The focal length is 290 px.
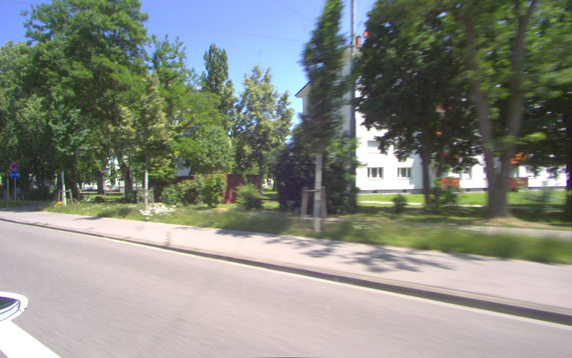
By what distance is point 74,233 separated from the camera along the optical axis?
31.7 ft

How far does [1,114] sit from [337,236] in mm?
39349

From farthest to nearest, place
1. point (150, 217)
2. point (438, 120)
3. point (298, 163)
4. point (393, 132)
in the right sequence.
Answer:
point (393, 132) → point (438, 120) → point (298, 163) → point (150, 217)

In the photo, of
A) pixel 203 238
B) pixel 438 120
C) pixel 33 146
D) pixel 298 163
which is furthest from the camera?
pixel 33 146

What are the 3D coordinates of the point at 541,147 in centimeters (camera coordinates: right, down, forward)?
(1109, -154, 1269)

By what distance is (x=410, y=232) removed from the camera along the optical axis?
298 inches

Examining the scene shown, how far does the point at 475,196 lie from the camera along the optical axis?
2892 cm

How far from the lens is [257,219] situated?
379 inches

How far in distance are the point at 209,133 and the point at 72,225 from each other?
88.5 feet

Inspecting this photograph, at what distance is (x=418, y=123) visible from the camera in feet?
49.3

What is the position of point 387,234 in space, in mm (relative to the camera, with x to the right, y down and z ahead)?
(2530, 1212, 7337)

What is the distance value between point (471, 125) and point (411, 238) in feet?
32.2

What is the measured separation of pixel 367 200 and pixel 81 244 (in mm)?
22191

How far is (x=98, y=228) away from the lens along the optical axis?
10214mm

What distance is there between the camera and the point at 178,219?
11571mm

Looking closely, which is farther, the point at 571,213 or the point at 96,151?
the point at 96,151

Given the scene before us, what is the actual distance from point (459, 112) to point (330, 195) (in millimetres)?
8706

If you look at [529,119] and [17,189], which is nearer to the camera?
[529,119]

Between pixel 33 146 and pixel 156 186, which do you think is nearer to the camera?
pixel 156 186

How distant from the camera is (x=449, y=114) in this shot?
1446 cm

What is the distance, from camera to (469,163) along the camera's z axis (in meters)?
16.8

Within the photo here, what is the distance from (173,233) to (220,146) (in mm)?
24687

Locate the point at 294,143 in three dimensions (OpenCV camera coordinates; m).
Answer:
(0.36, -1.74, 13.12)
